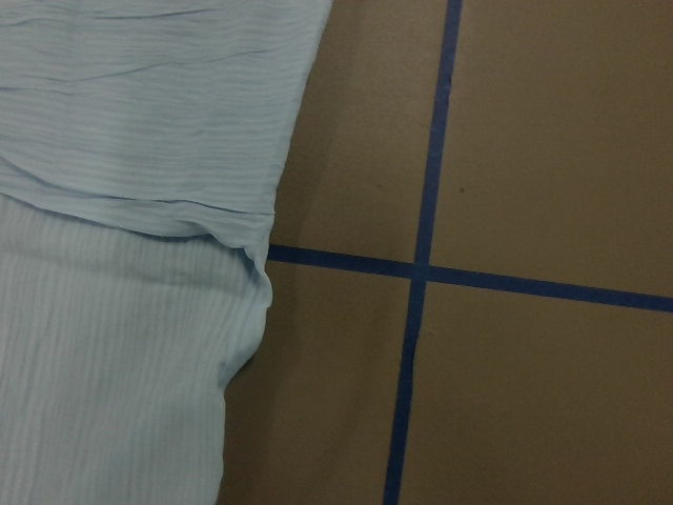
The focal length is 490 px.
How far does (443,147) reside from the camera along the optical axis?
317 mm

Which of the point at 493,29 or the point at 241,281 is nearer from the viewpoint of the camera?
the point at 241,281

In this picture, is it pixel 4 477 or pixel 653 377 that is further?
pixel 653 377

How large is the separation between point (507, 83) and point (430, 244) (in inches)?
4.78

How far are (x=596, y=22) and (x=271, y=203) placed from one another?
0.845 ft

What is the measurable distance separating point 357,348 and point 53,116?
0.767 feet

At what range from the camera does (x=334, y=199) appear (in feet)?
1.011

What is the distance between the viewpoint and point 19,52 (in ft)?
0.974

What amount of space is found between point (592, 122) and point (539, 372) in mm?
171

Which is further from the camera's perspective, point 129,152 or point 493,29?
point 493,29

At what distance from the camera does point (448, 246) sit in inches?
12.27

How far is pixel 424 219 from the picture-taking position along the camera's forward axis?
0.312 metres

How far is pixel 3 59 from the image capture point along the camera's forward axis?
296 millimetres

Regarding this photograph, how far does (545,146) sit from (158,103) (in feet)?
0.823

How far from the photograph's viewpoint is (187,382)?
0.276 metres

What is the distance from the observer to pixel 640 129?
330mm

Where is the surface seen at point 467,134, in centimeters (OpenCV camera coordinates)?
(8.5, -7.7, 32.0)

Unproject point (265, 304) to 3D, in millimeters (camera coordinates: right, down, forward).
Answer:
(-43, 32, 289)

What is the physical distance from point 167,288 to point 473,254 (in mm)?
192

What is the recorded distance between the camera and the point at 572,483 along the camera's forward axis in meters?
0.304

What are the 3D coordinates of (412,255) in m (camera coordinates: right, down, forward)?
(0.048, 0.003, 0.309)
